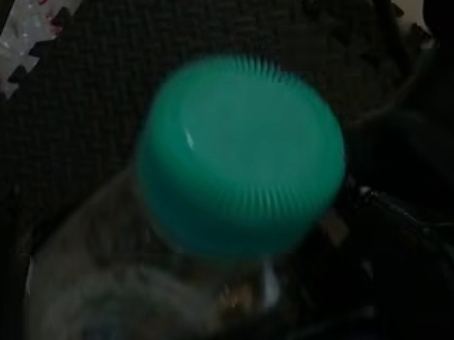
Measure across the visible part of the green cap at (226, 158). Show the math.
Actual size ≈ 3.1 cm
Edge pixels: (142, 124), (332, 201)
Apparent size = √((332 − 142)² + (201 − 124)²) = 205 px
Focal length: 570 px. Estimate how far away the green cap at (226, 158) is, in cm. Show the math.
Depth = focal length × actual size / apparent size = 570 × 3.1 / 205 = 8.6 cm
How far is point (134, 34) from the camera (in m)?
0.832
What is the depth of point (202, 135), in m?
0.084
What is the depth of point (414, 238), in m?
0.086
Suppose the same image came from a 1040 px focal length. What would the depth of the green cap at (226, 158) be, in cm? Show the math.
Depth = focal length × actual size / apparent size = 1040 × 3.1 / 205 = 15.7 cm
